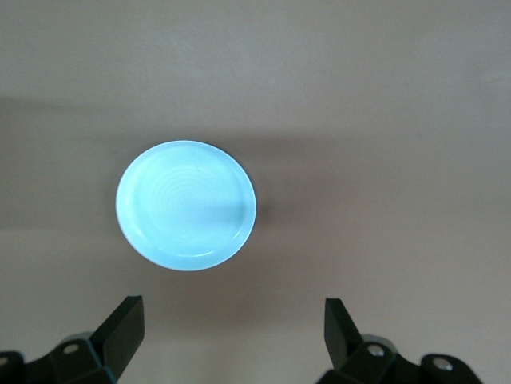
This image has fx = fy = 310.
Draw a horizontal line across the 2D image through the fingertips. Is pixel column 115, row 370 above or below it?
Below
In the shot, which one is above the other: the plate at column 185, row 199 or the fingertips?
The plate at column 185, row 199
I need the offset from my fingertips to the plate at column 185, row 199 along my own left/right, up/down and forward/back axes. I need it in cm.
Left by 8.6cm; up by 2.0cm; forward by 26.9cm
